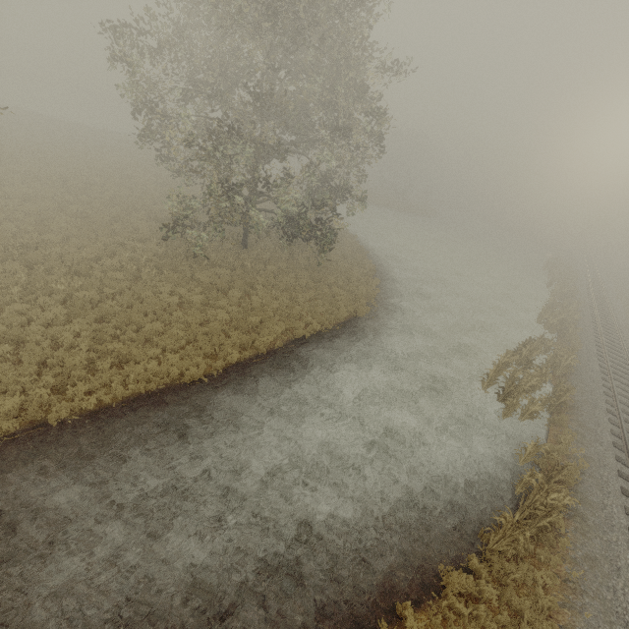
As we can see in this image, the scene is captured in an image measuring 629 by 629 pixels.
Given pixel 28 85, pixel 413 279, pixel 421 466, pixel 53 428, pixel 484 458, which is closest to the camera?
pixel 53 428

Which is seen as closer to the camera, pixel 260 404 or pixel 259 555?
pixel 259 555

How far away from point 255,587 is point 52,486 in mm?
5497

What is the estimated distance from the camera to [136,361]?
11.5m

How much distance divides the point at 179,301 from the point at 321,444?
9503mm

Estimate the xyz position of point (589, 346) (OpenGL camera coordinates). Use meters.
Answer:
(20.17, -2.35, -23.09)

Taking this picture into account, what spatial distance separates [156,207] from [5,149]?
13661 millimetres

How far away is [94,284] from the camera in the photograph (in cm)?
1391

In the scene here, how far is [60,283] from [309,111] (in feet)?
48.7

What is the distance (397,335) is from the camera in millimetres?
18469

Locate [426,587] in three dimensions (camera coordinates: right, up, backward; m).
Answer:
(2.85, -6.96, -8.03)

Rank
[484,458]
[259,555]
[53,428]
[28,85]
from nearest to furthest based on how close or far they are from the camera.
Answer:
[259,555] < [53,428] < [484,458] < [28,85]

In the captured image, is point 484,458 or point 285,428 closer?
point 285,428

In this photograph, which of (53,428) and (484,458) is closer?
(53,428)

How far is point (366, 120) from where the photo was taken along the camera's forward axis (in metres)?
16.8

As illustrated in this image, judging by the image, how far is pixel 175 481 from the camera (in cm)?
865

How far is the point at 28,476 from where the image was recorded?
780 cm

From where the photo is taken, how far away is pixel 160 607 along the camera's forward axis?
21.4ft

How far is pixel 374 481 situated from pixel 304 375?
4.89 metres

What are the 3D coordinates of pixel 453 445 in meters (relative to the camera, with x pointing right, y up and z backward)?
(5.53, -5.21, -12.50)

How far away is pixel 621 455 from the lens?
13.4 metres

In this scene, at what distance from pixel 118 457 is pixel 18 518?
2145 millimetres
